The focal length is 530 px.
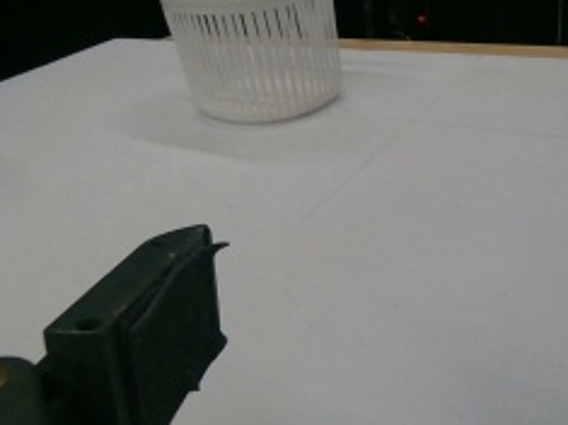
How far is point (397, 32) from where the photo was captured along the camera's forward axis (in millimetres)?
2098

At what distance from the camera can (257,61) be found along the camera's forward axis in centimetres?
37.8

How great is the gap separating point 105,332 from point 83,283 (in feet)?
0.72

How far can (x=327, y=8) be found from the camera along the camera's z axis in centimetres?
38.0

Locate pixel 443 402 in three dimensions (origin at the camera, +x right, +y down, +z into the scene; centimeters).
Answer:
(5.3, 6.4, 16.7)

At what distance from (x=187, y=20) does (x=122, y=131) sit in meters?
0.11

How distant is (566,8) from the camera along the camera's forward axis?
1.49 meters

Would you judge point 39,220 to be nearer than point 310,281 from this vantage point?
No

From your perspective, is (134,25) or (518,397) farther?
(134,25)

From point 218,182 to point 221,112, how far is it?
0.319 feet

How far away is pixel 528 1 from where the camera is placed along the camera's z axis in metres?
1.58

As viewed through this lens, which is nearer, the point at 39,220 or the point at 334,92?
the point at 39,220

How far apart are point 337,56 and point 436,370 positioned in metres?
0.29

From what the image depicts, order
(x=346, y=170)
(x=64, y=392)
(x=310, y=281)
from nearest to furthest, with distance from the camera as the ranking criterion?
1. (x=64, y=392)
2. (x=310, y=281)
3. (x=346, y=170)

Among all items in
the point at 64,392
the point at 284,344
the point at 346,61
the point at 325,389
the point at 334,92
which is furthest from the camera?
the point at 346,61

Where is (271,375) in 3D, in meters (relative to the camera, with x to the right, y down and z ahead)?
(-0.004, 0.061, 0.195)

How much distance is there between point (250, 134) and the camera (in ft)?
1.30

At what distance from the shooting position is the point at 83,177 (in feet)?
1.26

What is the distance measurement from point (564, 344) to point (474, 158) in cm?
15.1

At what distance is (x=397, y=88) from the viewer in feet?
1.40

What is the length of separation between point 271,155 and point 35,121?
0.26 meters

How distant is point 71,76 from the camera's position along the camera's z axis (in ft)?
2.04

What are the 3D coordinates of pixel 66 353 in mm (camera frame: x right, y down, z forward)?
(-27, 18, 71)
